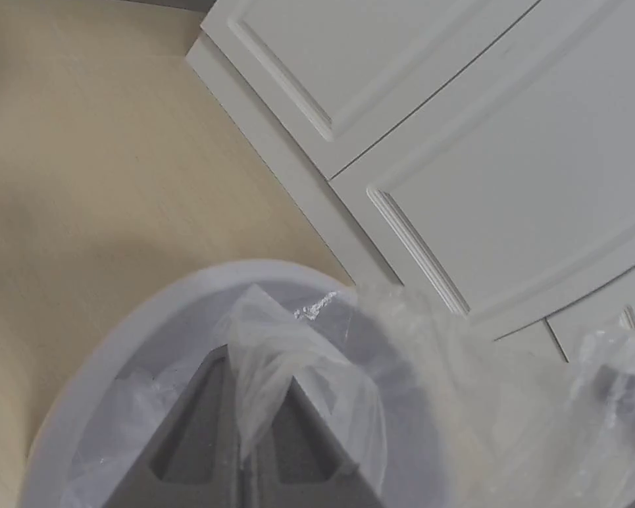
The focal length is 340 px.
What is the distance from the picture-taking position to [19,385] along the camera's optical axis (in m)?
0.22

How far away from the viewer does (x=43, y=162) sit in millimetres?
306

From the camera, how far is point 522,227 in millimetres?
500

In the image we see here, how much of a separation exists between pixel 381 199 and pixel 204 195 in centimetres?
28.7

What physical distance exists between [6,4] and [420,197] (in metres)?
0.77

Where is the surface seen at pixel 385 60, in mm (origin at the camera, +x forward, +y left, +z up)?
(465, -114, 283)

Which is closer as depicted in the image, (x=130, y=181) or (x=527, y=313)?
(x=130, y=181)

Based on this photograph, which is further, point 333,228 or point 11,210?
point 333,228

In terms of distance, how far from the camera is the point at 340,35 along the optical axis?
1.538ft

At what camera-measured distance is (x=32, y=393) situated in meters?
0.23

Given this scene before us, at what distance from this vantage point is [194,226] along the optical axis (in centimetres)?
44.8

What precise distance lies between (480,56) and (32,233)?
1.973 feet

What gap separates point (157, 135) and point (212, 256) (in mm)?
210

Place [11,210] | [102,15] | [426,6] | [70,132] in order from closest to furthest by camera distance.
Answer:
1. [11,210]
2. [70,132]
3. [426,6]
4. [102,15]

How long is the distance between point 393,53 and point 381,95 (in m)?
0.07

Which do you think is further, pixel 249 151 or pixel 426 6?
pixel 249 151

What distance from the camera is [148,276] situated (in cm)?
36.6

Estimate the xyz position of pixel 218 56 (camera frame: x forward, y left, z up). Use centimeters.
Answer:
(57.1, 18.3, 38.1)

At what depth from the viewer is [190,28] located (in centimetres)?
68.0

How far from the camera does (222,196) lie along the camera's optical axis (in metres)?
0.51

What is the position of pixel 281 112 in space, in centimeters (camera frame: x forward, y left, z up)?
(56.3, 5.8, 24.7)

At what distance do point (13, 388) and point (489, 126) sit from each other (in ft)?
2.07

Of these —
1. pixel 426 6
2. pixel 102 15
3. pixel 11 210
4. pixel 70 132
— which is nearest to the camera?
pixel 11 210
